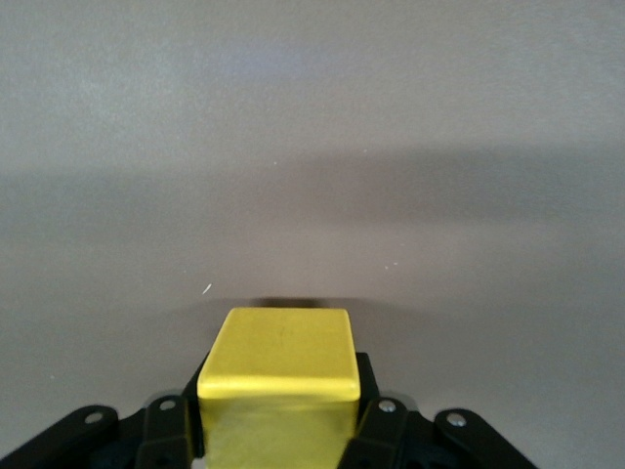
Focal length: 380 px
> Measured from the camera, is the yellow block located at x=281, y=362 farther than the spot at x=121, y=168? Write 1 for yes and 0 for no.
0
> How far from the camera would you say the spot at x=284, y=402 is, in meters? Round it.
Depth: 0.11 meters.
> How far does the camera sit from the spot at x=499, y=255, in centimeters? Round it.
Approximately 17 centimeters.
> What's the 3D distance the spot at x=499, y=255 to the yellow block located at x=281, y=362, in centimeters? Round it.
Straight line: 11 centimeters.
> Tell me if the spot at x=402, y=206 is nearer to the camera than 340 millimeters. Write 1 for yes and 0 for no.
1
